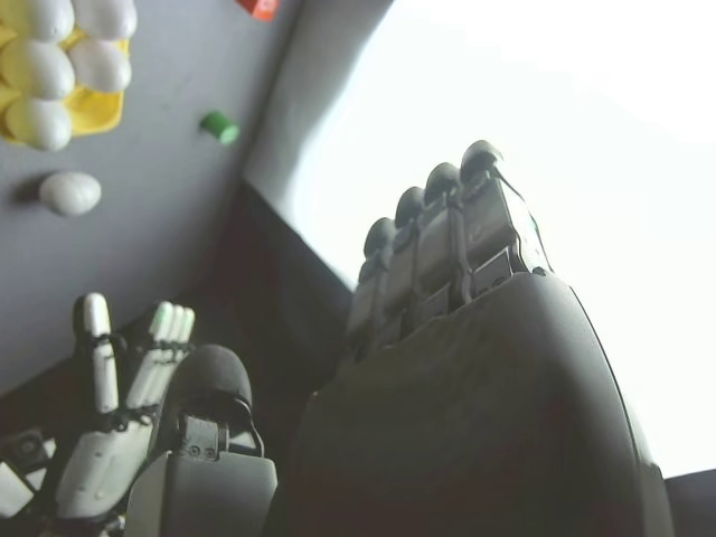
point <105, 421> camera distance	27 cm.
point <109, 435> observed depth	26 cm.
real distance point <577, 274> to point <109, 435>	51 cm.
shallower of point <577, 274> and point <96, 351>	Point <96, 351>.
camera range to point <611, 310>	44 cm.
